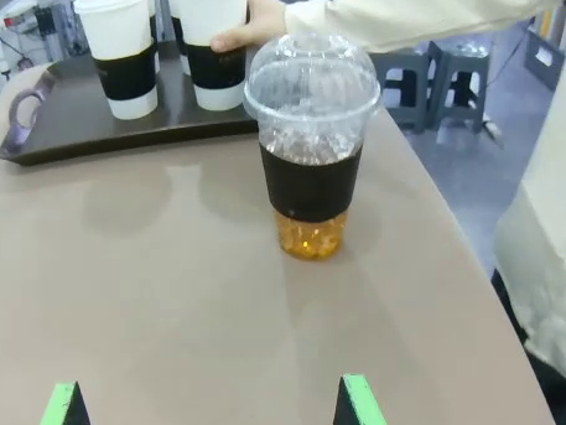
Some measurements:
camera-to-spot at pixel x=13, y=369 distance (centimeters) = 29.2
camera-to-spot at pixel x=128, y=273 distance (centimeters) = 36.7
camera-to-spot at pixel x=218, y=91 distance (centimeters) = 53.0
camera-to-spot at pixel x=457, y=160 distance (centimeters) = 190.9
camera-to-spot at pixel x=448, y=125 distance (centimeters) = 211.9
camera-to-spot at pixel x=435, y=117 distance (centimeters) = 204.5
